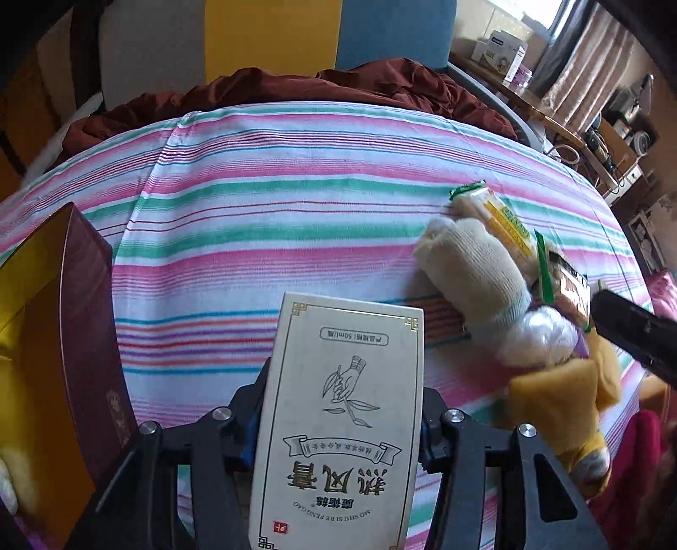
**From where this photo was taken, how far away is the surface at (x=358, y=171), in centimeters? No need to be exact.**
20 centimeters.

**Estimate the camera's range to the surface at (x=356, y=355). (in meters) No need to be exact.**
0.08 meters.

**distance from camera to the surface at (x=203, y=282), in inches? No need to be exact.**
5 inches.

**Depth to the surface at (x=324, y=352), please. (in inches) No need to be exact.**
3 inches.

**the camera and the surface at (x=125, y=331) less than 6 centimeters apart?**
No.

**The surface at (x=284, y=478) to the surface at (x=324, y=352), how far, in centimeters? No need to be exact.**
4 centimeters.

